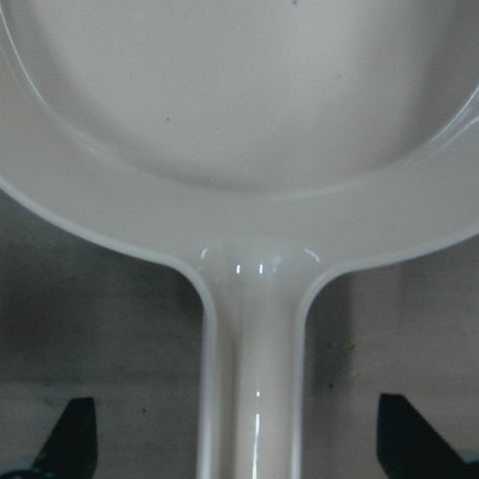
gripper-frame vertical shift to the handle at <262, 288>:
up: 1.8 in
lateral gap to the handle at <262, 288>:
right: 0.3 in
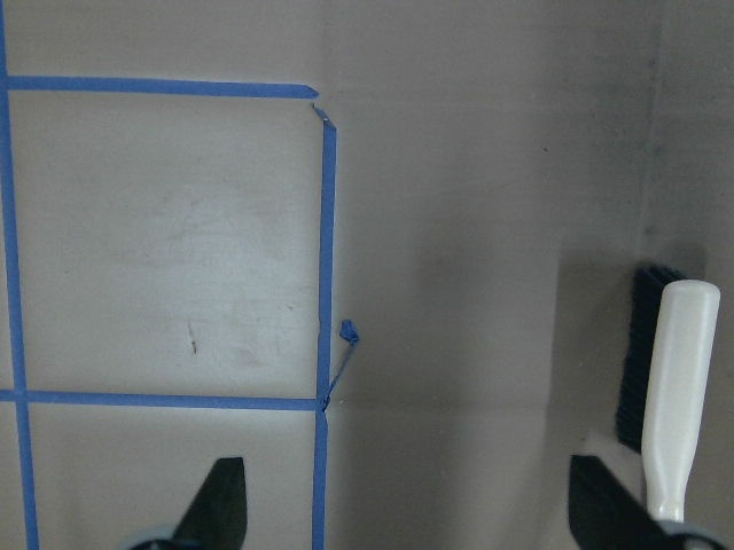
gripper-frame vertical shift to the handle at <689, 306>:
up: 0.6 in
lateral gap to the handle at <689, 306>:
right: 8.1 in
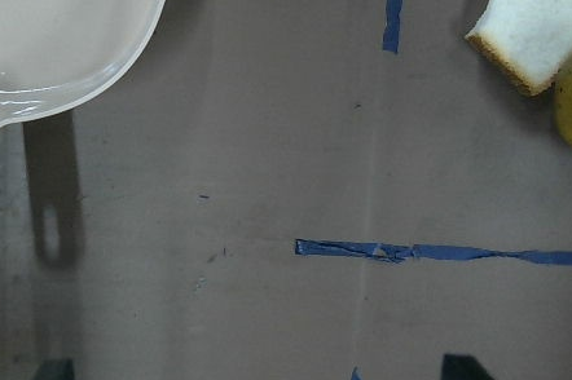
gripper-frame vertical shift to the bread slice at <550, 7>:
up: 5.2 in
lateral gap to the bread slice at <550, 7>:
right: 7.9 in
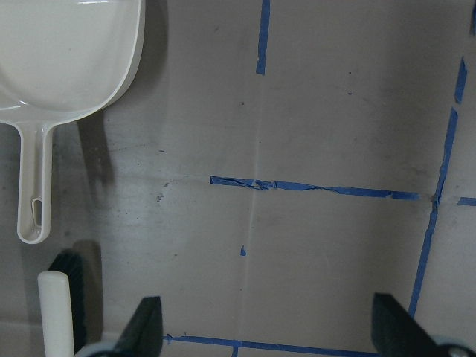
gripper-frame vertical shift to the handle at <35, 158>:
up: 2.4 in
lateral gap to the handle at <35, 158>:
left: 9.1 in
